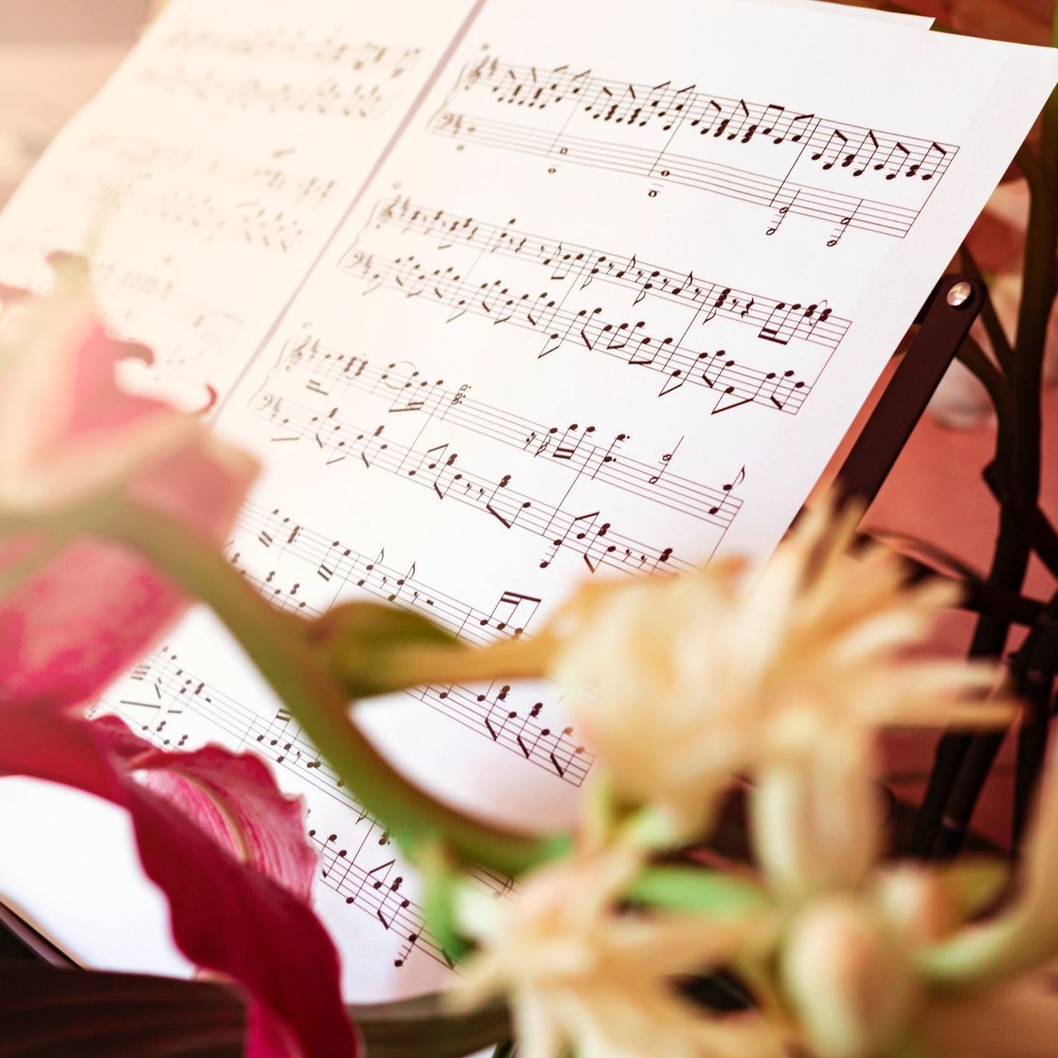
[request] How far does the camera sit from the green flower stem near (316,698)? Roughly is fine.
[reply] That's 0.31 m.
